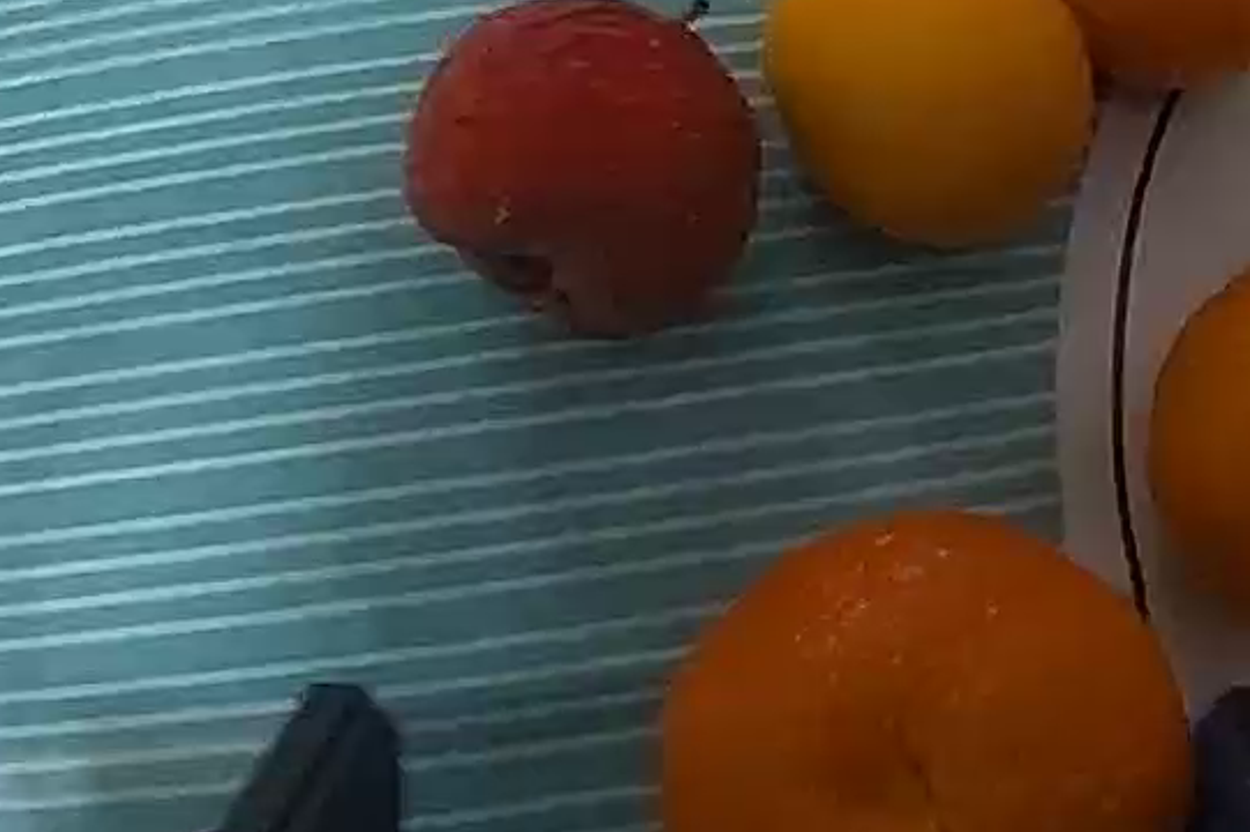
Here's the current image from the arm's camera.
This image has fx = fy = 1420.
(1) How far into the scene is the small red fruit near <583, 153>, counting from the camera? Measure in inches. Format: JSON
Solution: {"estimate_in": 4.8}
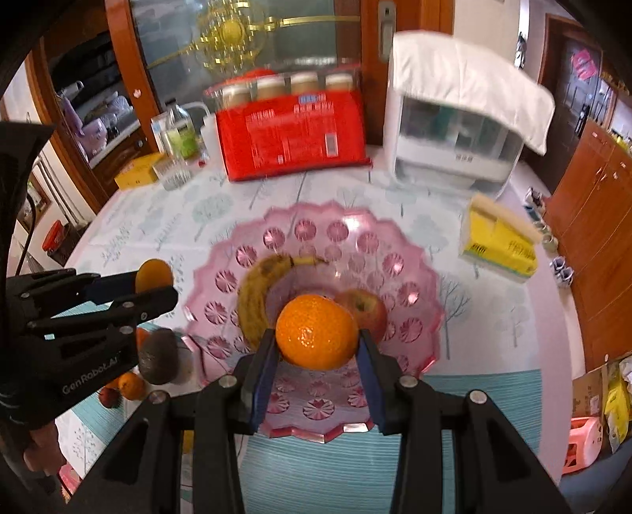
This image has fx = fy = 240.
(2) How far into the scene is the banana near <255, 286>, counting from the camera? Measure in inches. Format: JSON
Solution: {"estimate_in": 10.5}
